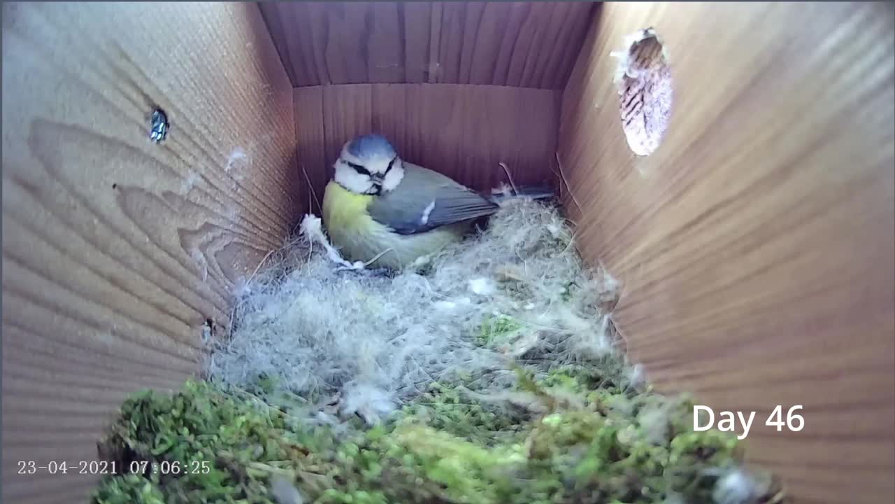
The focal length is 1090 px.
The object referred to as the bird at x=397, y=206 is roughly 10.5 cm long.
